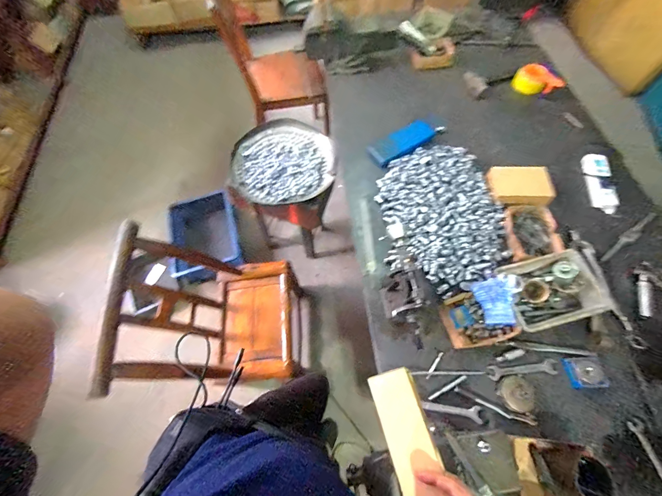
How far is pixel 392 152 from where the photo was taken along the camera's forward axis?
1012 mm

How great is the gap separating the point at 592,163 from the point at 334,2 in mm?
1098

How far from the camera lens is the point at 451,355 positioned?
750mm

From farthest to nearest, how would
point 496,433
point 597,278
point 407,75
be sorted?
point 407,75
point 597,278
point 496,433

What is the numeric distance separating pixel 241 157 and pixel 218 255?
21.98 inches

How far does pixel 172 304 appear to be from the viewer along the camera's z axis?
2.779 ft

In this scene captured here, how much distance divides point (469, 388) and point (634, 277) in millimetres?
607

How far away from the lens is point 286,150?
1.113 meters

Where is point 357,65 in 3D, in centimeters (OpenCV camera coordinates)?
(11.2, -77.0, 124.6)

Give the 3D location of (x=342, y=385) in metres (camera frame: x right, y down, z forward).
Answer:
(0.050, 0.610, 1.301)

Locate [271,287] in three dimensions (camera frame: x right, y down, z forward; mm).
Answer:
(-221, 148, 1087)

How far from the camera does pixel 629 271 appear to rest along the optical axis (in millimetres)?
873

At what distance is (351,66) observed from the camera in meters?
1.248

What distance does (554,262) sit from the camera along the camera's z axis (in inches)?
31.96

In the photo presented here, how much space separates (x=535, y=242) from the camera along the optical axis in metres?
0.867

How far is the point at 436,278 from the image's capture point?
83.3cm

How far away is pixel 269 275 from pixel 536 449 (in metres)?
0.896

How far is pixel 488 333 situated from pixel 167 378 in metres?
0.813

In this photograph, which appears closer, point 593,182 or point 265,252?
point 593,182

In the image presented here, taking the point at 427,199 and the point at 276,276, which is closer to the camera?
the point at 427,199

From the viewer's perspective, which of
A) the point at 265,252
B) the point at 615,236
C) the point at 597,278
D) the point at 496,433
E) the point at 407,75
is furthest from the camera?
the point at 265,252

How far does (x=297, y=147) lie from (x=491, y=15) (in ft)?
3.730

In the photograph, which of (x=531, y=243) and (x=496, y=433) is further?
(x=531, y=243)
